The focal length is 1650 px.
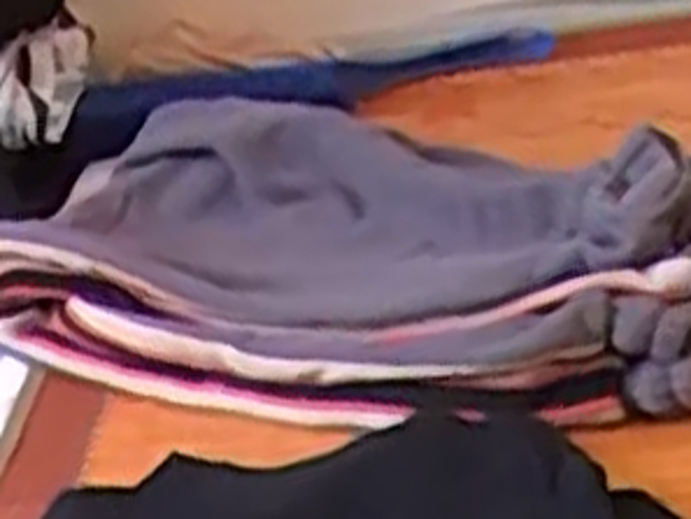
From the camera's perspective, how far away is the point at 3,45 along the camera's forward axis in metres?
1.136

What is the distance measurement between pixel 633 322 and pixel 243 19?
2.201 ft

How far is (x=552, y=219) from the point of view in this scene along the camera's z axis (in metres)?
0.845

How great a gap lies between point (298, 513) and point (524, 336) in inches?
5.12

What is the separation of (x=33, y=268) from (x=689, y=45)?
0.468 metres

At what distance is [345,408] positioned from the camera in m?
0.759

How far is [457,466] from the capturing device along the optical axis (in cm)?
70.6

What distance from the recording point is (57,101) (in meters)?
1.142

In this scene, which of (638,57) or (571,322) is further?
(638,57)

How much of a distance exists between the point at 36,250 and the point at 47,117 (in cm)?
26.9

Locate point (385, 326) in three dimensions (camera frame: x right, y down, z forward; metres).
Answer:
(0.019, 0.032, 0.791)

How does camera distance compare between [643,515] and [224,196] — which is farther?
[224,196]

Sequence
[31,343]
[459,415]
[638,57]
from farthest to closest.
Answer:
1. [638,57]
2. [31,343]
3. [459,415]

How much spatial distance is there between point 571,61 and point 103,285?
0.426m

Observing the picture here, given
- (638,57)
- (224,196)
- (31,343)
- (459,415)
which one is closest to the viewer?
(459,415)

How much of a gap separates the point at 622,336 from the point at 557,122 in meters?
0.389

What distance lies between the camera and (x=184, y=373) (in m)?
0.823

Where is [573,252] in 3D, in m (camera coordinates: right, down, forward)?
(0.104, -0.003, 0.753)

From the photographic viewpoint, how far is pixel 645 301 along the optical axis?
73.3 cm

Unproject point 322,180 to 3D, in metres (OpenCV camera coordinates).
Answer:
(-0.014, -0.046, 0.968)

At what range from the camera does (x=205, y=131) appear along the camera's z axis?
1014 millimetres

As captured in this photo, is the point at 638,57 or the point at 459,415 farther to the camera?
the point at 638,57

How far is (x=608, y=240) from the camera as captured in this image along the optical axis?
2.429 ft
